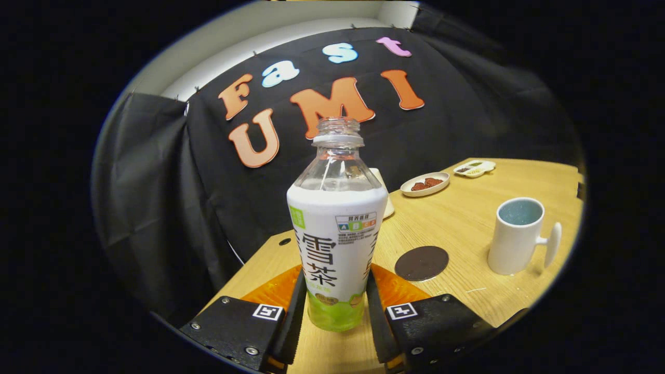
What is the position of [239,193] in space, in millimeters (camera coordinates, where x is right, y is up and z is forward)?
(-545, 1, 844)

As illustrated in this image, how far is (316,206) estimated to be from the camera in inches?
3.05

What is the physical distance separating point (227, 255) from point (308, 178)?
3.094ft

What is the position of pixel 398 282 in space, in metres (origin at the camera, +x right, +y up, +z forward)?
(0.044, -0.073, 0.100)

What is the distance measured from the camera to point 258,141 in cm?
76.7

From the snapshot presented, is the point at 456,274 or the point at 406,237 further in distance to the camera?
the point at 406,237

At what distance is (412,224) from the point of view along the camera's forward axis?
16.06 inches

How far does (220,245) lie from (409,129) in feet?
3.910

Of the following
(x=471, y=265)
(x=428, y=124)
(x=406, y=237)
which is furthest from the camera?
(x=428, y=124)

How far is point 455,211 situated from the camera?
373mm

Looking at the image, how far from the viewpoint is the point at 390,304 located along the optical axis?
2.96 inches

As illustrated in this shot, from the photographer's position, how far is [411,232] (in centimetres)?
37.1

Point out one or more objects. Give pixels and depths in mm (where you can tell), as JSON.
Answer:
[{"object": "white cup", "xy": [514, 236]}, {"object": "uncapped clear bottle", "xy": [336, 228]}, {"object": "small divided dish", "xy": [474, 168]}, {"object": "oval plate", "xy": [425, 184], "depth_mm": 622}, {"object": "wooden table", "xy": [467, 218], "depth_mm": 317}, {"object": "round dark coaster", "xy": [421, 263], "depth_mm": 253}]

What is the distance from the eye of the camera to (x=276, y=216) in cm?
85.0

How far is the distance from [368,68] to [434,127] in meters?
0.515

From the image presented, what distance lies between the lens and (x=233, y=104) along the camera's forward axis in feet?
2.399

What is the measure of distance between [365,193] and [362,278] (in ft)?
0.230

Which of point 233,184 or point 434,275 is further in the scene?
point 233,184
